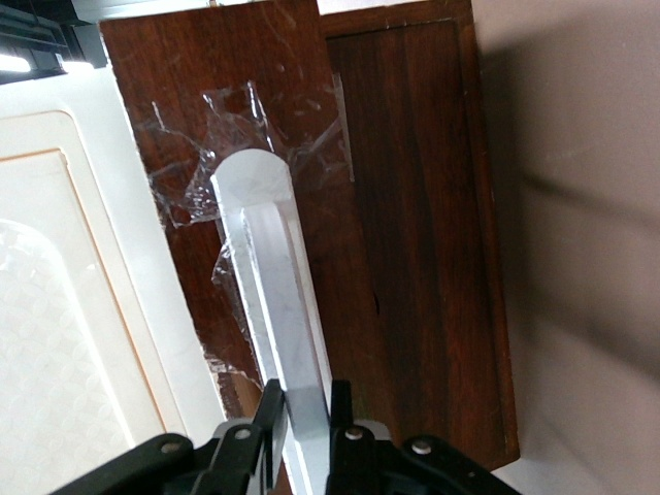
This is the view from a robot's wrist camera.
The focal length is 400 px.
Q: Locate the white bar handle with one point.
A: (270, 278)
